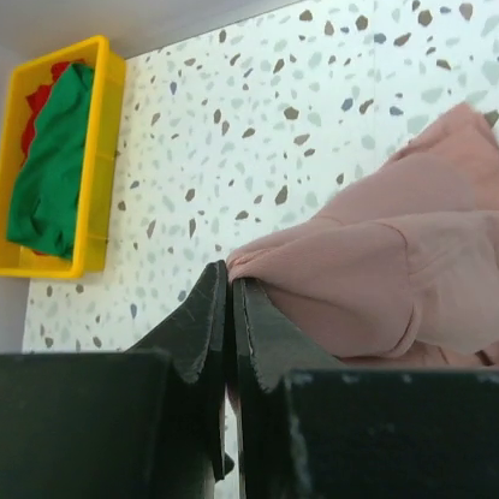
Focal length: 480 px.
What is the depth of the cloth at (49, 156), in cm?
76.1
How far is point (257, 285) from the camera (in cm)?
12.4
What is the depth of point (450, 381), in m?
0.033
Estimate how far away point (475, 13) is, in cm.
47.7
